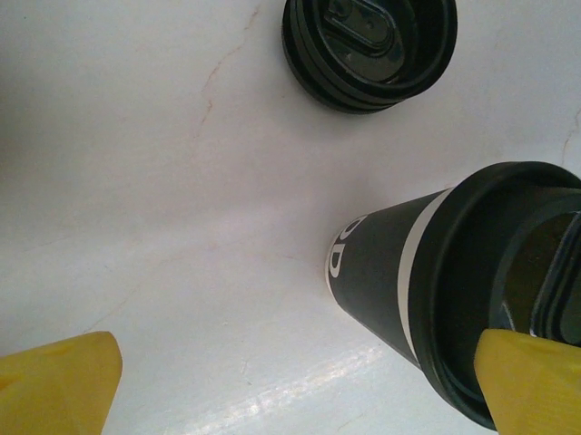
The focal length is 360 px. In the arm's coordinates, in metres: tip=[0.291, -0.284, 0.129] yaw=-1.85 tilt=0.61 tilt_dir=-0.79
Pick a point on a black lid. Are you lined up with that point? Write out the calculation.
Black lid: at (361, 54)
Going straight down, the gripper lands at: (233, 295)
Gap right in the image ≈ 0.066 m
Gap up in the image ≈ 0.130 m
Image right, in the arm's axes = (cos(yaw), sin(yaw)) = (cos(-1.85), sin(-1.85)) = (-0.276, -0.961)
Image up, in the arm's axes = (-sin(yaw), cos(yaw)) = (0.961, -0.276)
Move = gap right × image right + gap up × image up = 0.066 × (-0.276, -0.961) + 0.130 × (0.961, -0.276) = (0.107, -0.099) m
New position = tip + move = (0.291, -0.284) + (0.107, -0.099) = (0.398, -0.383) m
Distance to move = √(0.107² + (-0.099)²) = 0.146 m
Lined up (within 0.02 m)? 0.146 ≥ 0.02, so no
